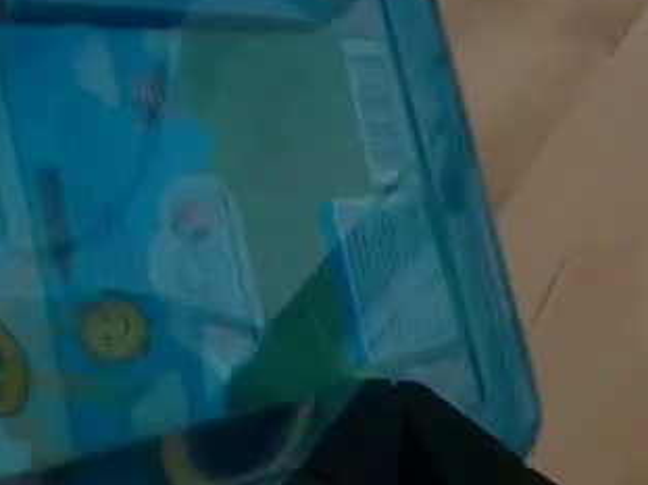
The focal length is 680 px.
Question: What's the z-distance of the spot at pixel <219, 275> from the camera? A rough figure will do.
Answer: Approximately 12 cm

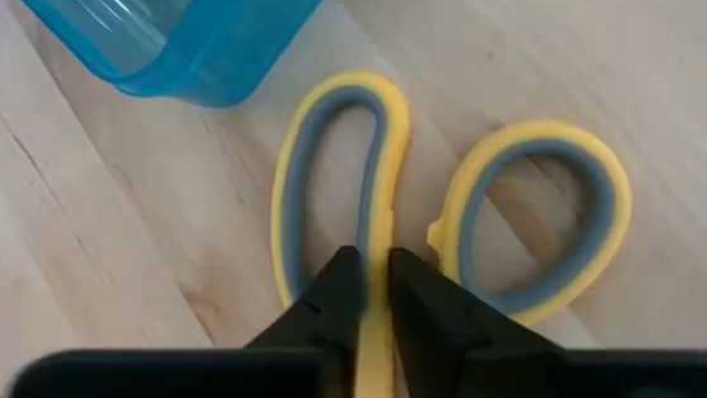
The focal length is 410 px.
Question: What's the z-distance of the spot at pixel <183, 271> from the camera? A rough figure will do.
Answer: Approximately 10 cm

